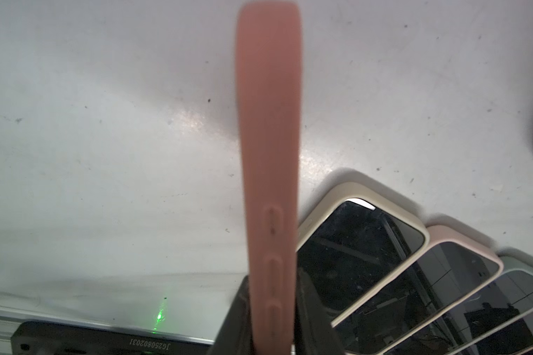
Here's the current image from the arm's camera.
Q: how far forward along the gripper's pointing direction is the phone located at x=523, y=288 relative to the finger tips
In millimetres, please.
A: 60
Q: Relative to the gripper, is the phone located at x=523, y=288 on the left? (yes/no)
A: no
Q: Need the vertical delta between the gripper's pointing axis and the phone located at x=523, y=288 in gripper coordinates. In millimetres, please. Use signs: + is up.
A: -93
